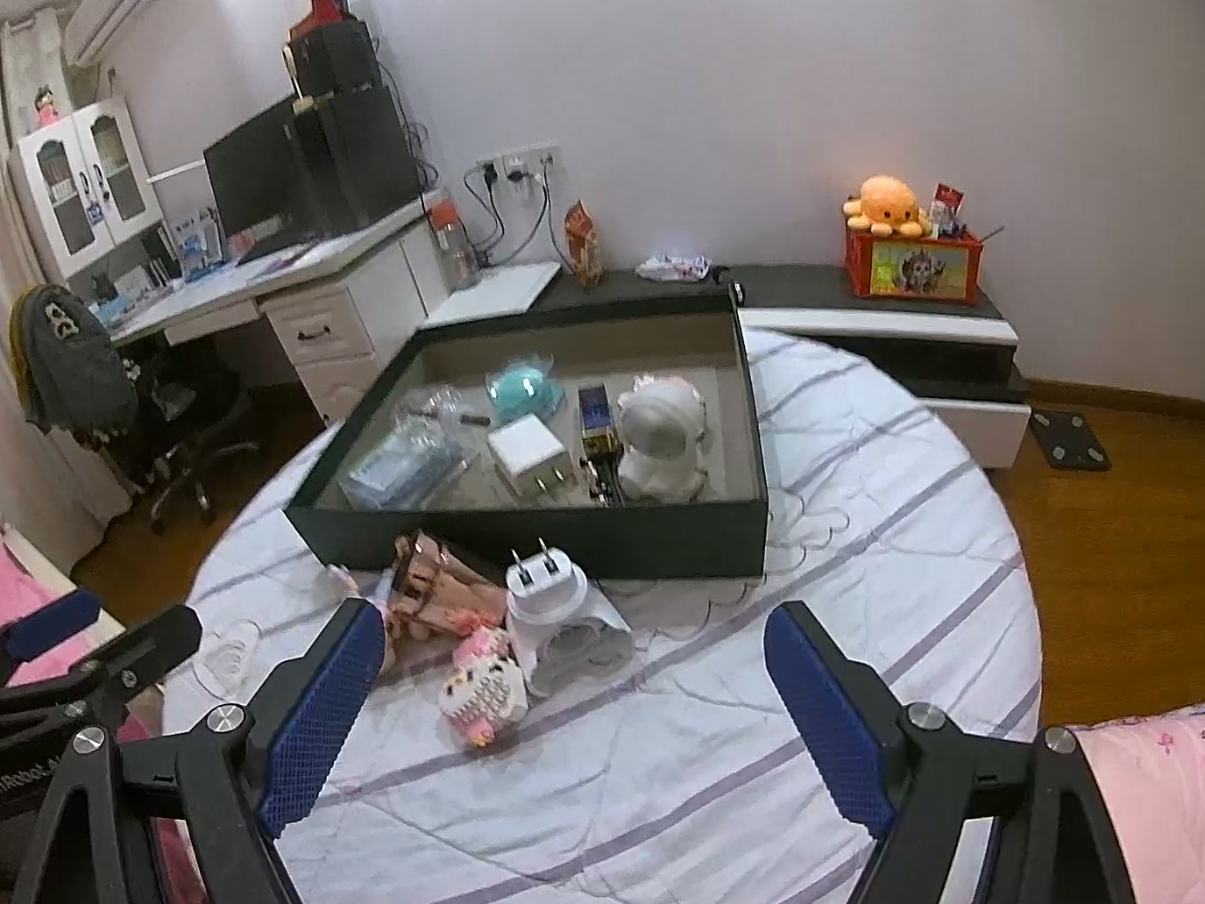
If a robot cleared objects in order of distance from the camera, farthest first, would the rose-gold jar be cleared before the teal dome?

no

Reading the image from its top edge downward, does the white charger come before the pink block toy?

yes

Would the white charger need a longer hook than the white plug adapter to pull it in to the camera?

yes

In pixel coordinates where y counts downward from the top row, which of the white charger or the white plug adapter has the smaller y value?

the white charger

